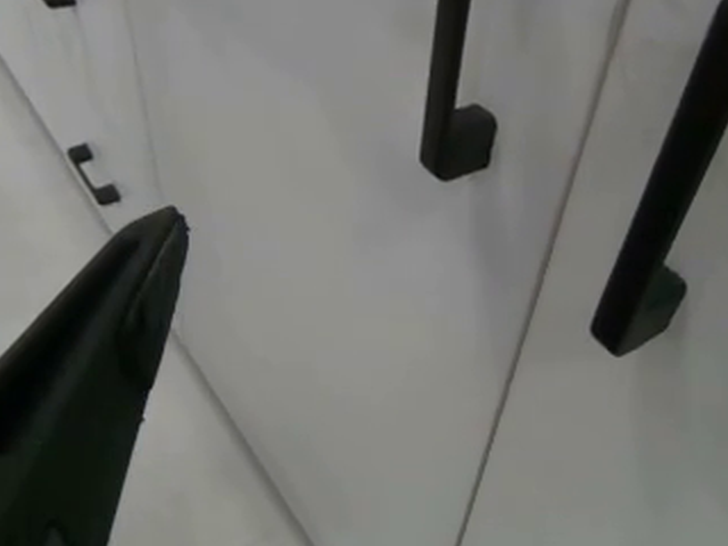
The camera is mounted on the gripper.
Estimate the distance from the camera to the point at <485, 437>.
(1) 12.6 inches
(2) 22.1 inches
1
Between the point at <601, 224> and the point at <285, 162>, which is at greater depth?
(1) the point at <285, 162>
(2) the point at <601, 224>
1
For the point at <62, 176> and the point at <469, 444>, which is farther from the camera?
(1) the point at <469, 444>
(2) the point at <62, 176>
2
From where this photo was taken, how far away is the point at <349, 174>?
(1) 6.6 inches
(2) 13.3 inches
2
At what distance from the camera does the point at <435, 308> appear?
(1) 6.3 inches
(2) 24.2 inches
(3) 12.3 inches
3
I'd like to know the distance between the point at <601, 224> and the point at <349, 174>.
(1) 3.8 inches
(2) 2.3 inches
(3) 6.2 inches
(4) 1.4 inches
3
